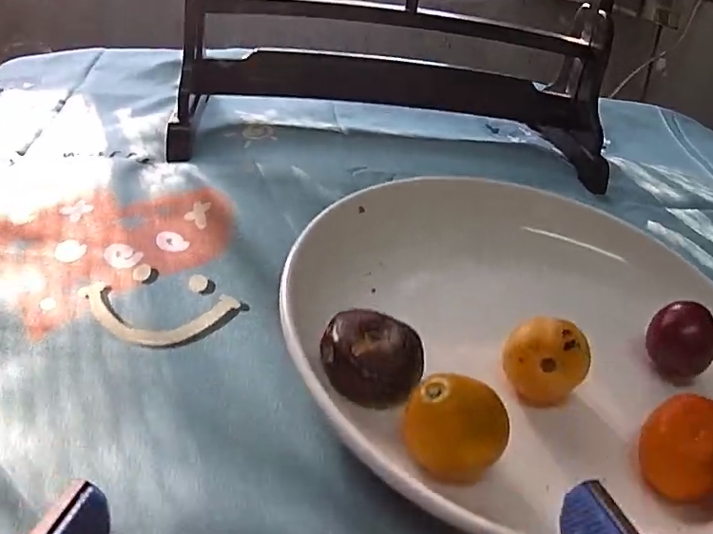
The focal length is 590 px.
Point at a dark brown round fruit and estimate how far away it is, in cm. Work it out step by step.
Pixel: (370, 357)
Opposite edges: (349, 400), (391, 317)
Size in the image = √((391 − 349)² + (400 − 317)²) = 93 px
Actual size ≈ 3.8 cm
Depth = focal length × actual size / size in the image = 590 × 3.8 / 93 = 24.1 cm
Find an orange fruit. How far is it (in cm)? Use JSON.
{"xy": [686, 447], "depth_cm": 19.7}
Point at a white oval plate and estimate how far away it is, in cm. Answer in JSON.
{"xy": [486, 251], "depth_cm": 33.3}
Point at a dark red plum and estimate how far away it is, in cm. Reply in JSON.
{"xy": [682, 340], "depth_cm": 25.7}
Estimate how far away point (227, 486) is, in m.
0.20
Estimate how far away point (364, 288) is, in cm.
29.3
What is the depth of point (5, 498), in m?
0.18
